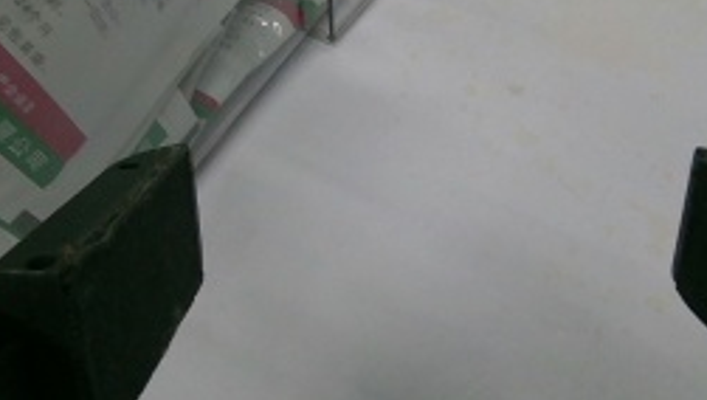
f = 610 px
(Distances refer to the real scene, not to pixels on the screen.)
Euclidean the point at (85,353)–the point at (88,111) - 8 cm
lens-to-box wall at (4,32) distance - 11 cm
farther target (the point at (595,35), the point at (88,111)) - The point at (595,35)
range the box wall at (4,32) to the point at (274,46) - 10 cm
depth reading for the point at (85,353) - 7 cm
